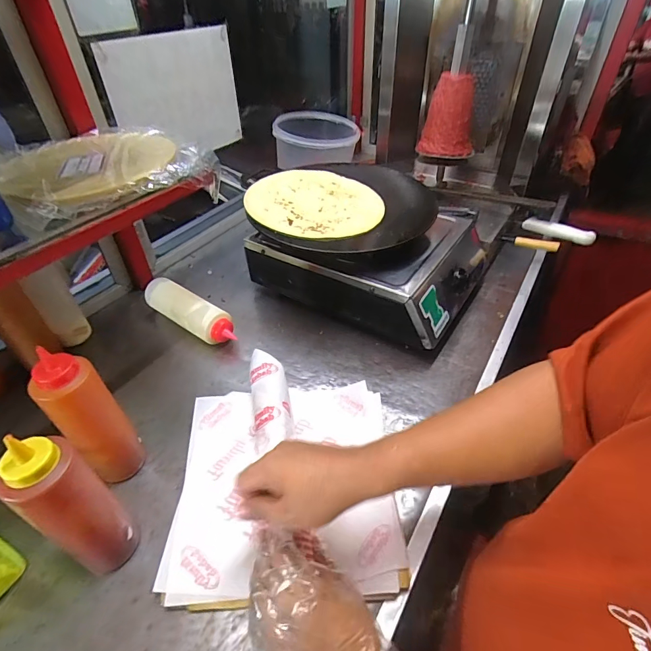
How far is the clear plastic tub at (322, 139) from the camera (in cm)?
98.9
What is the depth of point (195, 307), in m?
0.674
